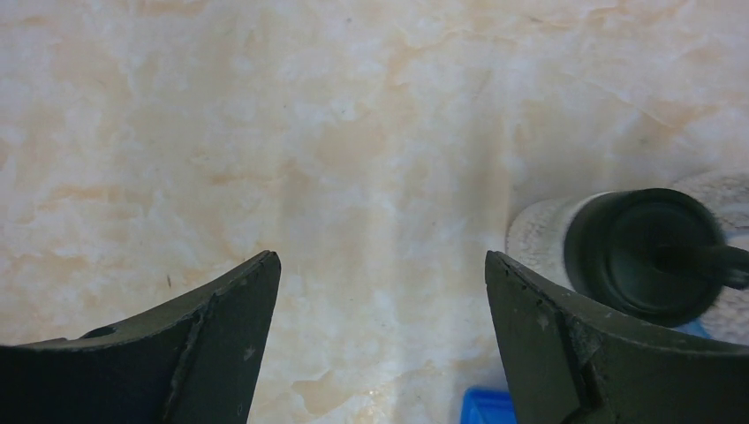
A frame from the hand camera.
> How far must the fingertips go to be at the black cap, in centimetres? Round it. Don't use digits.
eleven centimetres
